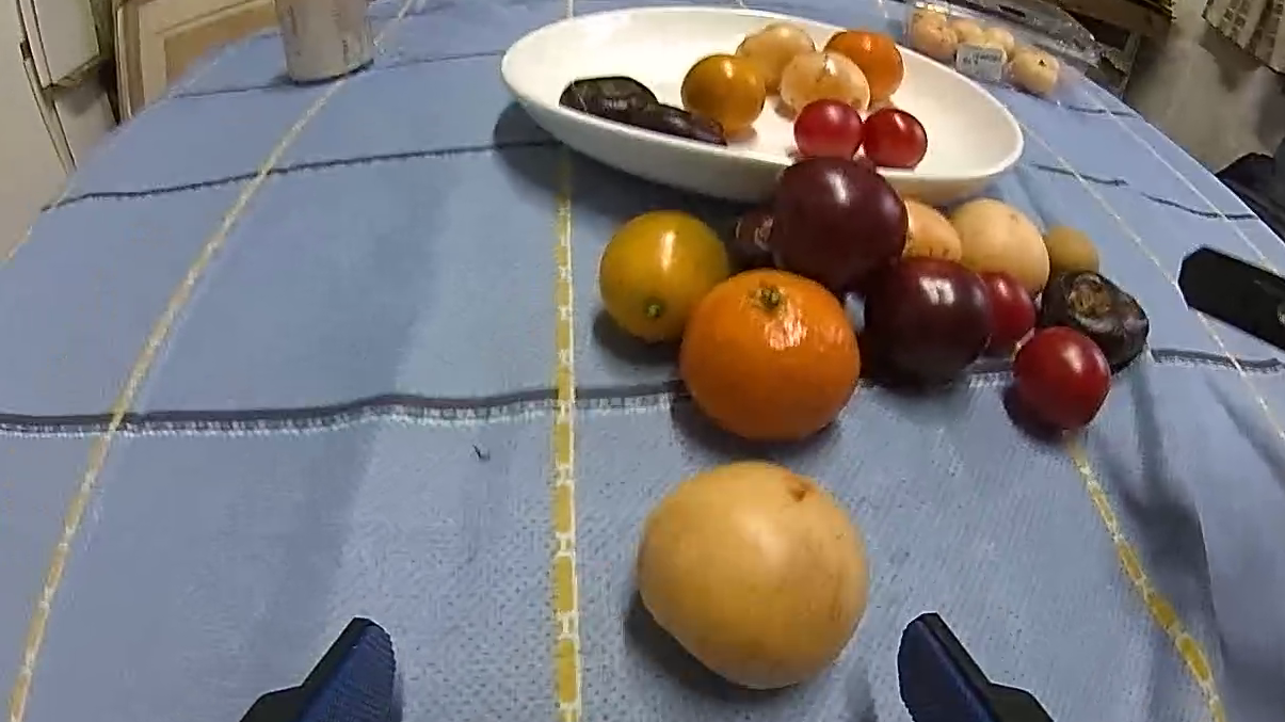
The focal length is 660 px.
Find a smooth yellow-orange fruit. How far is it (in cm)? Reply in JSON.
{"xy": [750, 568], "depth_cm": 11.1}
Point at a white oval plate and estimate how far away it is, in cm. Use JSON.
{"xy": [648, 44], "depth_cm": 34.2}
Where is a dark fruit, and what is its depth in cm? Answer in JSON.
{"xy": [838, 226], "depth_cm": 16.1}
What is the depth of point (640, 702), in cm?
12.8
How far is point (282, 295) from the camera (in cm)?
20.8
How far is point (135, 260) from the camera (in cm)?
22.2
